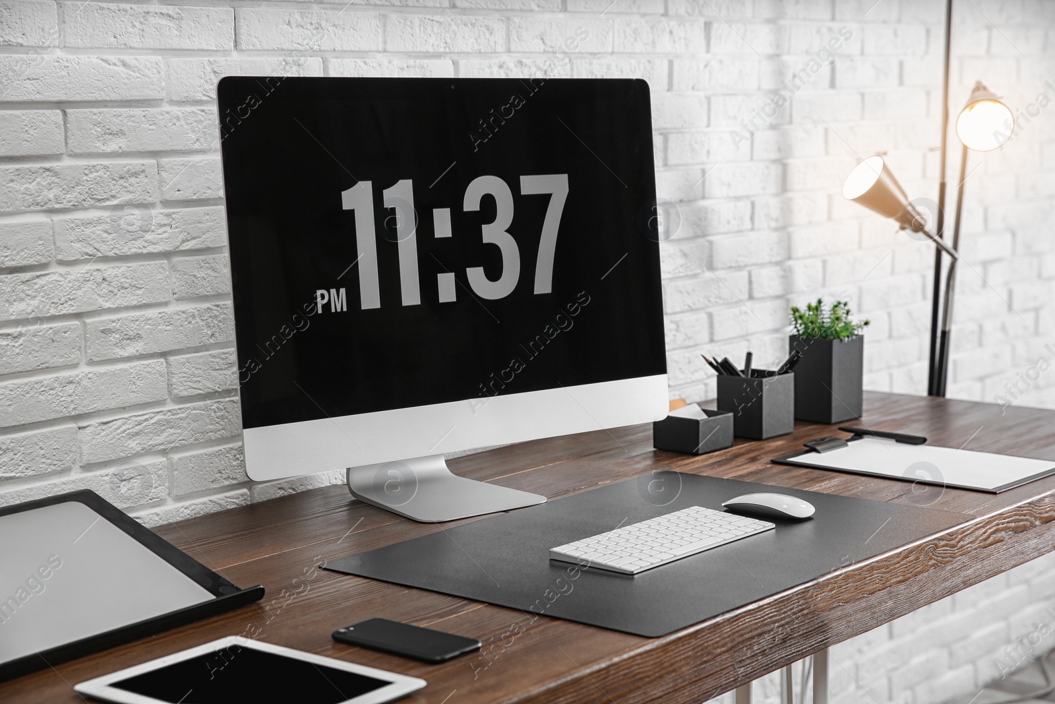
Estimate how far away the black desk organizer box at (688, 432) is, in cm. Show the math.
Edges: (653, 429), (733, 430)
Real span ≈ 12.5 cm
Span in the image = sqrt((733 - 653)^2 + (430 - 429)^2) = 80 px
Focal length ≈ 1040 px
Depth = focal length * real span / span in the image = 1040 * 12.5 / 80 = 162.5 cm
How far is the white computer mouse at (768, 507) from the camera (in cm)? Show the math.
Edges: (724, 501), (812, 515)
Real span ≈ 10.4 cm
Span in the image = sqrt((812 - 724)^2 + (515 - 501)^2) = 89 px
Depth = focal length * real span / span in the image = 1040 * 10.4 / 89 = 121.5 cm
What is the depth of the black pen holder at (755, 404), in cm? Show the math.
Edges: (716, 404), (793, 404)
Real span ≈ 12.7 cm
Span in the image = 793 - 716 = 77 px
Depth = focal length * real span / span in the image = 1040 * 12.7 / 77 = 171.5 cm
